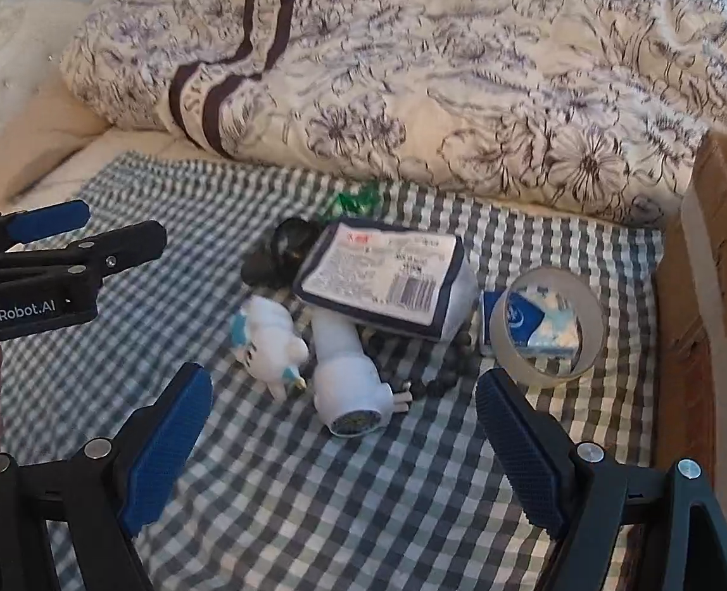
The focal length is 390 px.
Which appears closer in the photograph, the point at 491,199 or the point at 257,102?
the point at 491,199

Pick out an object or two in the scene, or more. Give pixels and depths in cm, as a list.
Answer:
- white cylindrical plug (346, 377): 23.8 cm
- plush (270, 338): 25.8 cm
- packet (383, 275): 27.1 cm
- tape roll (548, 326): 26.0 cm

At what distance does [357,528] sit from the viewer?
0.206m

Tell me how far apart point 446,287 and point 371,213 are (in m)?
0.146

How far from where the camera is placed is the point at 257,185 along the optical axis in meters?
0.451

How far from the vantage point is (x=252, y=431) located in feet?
0.839

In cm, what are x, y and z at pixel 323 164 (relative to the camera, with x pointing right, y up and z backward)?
(-4.5, 14.8, -42.4)

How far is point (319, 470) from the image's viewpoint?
0.228m

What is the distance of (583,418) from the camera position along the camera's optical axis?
22.0cm

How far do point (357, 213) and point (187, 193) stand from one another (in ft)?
0.852

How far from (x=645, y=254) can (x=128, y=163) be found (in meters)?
0.731

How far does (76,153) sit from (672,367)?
1072mm

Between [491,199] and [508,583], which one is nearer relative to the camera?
[508,583]

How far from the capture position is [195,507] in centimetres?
20.9

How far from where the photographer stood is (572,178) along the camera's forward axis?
328 millimetres

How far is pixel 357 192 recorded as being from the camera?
1.389ft

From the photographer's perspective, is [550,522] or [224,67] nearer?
[550,522]

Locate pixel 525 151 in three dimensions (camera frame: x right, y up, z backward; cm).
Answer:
(15.9, 13.6, -33.9)
